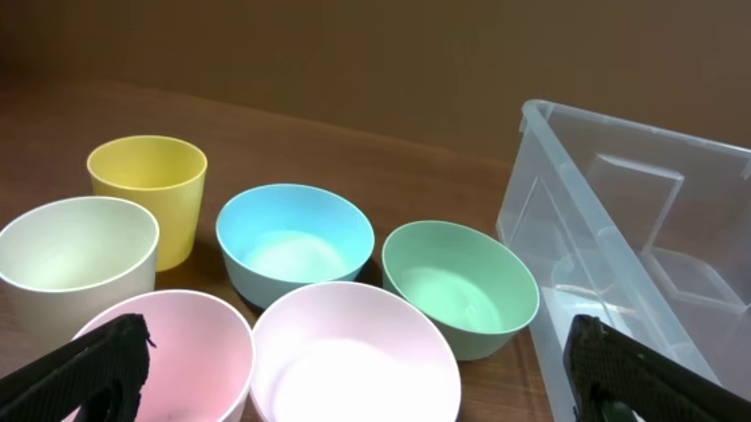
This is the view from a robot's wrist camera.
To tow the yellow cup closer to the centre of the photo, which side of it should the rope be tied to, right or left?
Right
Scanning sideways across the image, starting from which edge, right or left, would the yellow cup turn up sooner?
Left
